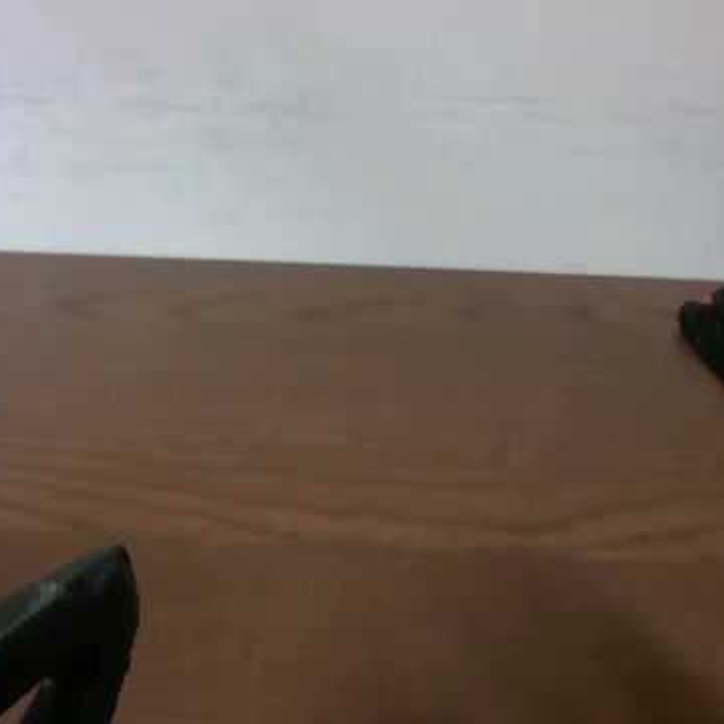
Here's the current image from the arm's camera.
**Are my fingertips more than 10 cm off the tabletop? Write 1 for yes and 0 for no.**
1

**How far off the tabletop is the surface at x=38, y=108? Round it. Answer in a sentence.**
Measured up from the tabletop, the surface at x=38, y=108 is at 13 cm.

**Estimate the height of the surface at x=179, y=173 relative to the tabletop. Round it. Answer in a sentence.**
Measured up from the tabletop, the surface at x=179, y=173 is at 8 cm.

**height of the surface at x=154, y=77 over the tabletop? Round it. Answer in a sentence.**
Relative to the tabletop, the height of the surface at x=154, y=77 is 16 cm.

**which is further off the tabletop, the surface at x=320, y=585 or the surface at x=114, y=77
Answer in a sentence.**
The one that's higher is the surface at x=114, y=77.

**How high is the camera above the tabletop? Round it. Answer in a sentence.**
The lens's height over the tabletop is 24 cm.

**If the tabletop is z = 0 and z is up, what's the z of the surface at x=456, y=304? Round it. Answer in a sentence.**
Relative to the tabletop, the height of the surface at x=456, y=304 is 0 cm.

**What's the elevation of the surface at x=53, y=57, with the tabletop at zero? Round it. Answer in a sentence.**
Relative to the tabletop, the height of the surface at x=53, y=57 is 17 cm.

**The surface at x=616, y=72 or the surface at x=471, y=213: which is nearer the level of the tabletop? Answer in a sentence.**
Of the surface at x=616, y=72 and the surface at x=471, y=213, the surface at x=471, y=213 is lower.

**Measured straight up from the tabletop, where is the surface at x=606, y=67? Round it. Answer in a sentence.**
The surface at x=606, y=67 is 18 cm above the tabletop.

